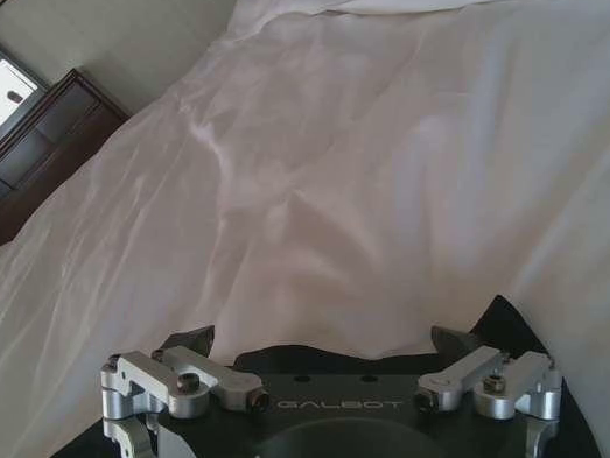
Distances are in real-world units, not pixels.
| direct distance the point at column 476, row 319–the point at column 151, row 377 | 12 cm |
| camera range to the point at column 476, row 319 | 18 cm |
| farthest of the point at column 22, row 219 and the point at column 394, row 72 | the point at column 22, row 219 |
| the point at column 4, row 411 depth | 43 cm |
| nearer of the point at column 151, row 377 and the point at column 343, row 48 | the point at column 151, row 377 |
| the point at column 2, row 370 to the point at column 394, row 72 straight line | 52 cm |
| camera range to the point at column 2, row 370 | 51 cm |
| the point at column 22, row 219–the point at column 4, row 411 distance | 260 cm |
